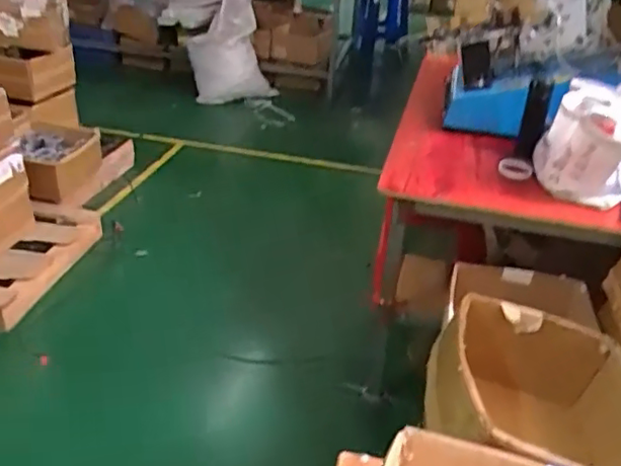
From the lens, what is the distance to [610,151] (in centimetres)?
135.2

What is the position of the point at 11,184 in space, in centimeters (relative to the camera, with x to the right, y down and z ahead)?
(-96.2, -15.5, 204.3)

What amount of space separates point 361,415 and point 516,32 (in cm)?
121.0

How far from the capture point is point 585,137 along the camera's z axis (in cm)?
134.5

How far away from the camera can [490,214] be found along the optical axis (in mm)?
1475

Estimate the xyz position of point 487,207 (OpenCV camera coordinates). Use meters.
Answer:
(0.438, -0.064, 1.504)

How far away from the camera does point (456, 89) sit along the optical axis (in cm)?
173.8

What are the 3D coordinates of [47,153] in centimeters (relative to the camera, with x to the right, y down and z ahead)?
(-99.0, -29.9, 237.8)

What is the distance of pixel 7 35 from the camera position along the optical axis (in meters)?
2.47

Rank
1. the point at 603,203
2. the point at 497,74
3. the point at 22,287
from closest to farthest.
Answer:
1. the point at 603,203
2. the point at 497,74
3. the point at 22,287

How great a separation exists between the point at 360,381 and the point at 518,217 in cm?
72.3

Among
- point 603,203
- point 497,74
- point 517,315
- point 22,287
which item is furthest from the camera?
point 22,287

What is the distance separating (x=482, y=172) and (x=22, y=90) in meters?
1.84

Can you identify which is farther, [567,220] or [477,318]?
[567,220]

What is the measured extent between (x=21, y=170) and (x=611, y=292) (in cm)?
176.0

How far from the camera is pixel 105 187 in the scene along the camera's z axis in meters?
2.57

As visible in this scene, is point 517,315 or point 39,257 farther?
point 39,257

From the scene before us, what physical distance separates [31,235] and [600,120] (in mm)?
1829

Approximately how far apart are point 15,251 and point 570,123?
1777mm

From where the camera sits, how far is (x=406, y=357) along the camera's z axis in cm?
175.3

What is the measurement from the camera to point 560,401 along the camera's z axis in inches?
46.28

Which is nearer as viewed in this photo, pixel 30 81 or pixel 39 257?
pixel 39 257

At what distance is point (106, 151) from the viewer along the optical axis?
2719mm
